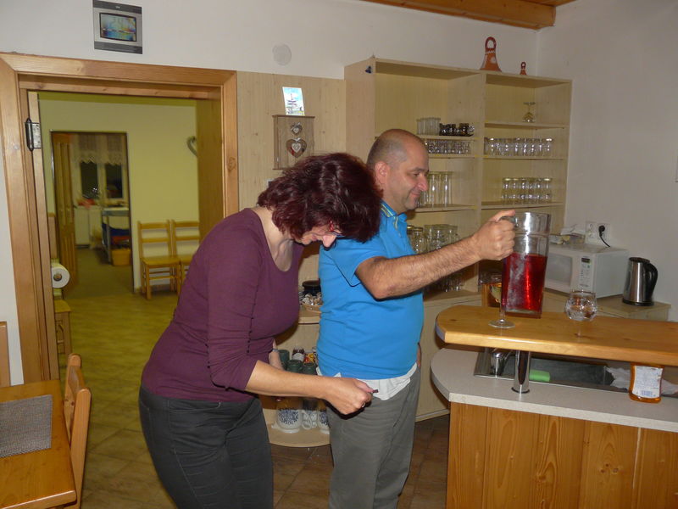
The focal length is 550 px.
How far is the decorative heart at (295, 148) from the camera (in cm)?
298.8
